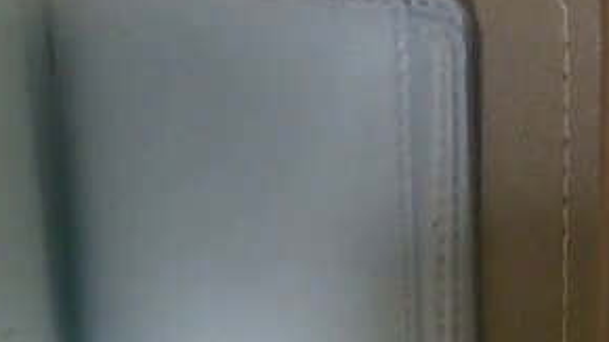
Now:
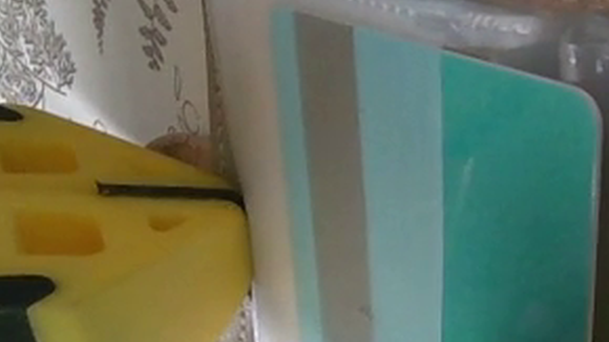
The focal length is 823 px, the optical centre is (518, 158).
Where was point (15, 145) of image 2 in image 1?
out of view
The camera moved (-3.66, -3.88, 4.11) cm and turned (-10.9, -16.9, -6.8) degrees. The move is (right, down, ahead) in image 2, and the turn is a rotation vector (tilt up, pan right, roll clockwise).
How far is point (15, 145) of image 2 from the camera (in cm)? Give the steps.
Match in image 1: out of view, so can't triangulate
Estimated depth ~ 12.0 cm
